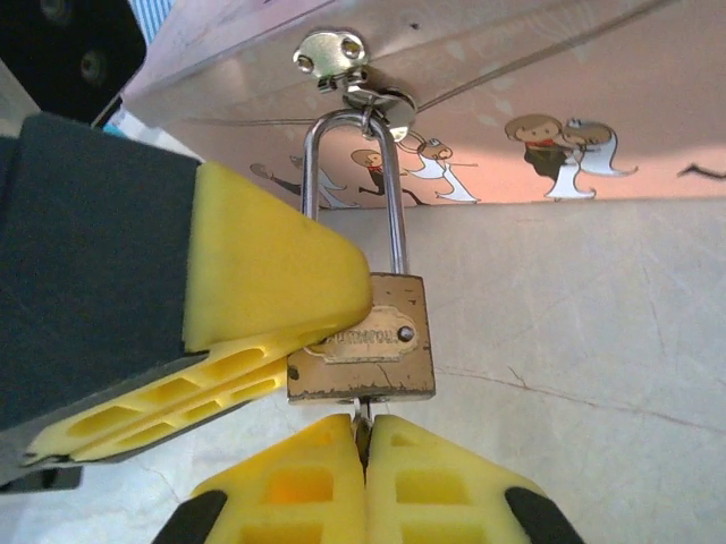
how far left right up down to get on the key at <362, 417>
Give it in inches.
left: 0.0 inches and up: 0.3 inches
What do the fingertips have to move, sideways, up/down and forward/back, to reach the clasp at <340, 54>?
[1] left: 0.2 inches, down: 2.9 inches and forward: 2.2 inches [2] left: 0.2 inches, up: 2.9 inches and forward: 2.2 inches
2
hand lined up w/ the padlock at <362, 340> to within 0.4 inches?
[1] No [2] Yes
1
